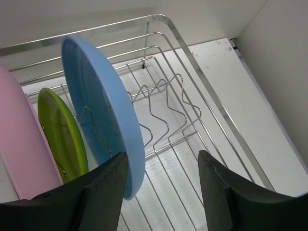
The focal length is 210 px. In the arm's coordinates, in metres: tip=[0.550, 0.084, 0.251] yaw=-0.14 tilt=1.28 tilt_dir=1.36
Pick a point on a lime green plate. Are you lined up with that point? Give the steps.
Lime green plate: at (63, 132)
Spot straight below the gripper: (136, 189)
Gap right in the picture ≈ -0.112 m
Gap up in the picture ≈ 0.069 m
Picture right, in the arm's axes = (cos(yaw), sin(yaw)) = (cos(-0.14), sin(-0.14)) = (0.990, -0.140)
Picture up, in the arm's axes = (-sin(yaw), cos(yaw)) = (0.140, 0.990)
Move = gap right * picture right + gap up * picture up = -0.112 * (0.990, -0.140) + 0.069 * (0.140, 0.990) = (-0.101, 0.084) m
New position = tip + move = (0.550, 0.084) + (-0.101, 0.084) = (0.449, 0.168) m
Distance to move = sqrt((-0.101)^2 + 0.084^2) = 0.131 m
Lined up (within 0.02 m)? 0.131 >= 0.02, so no
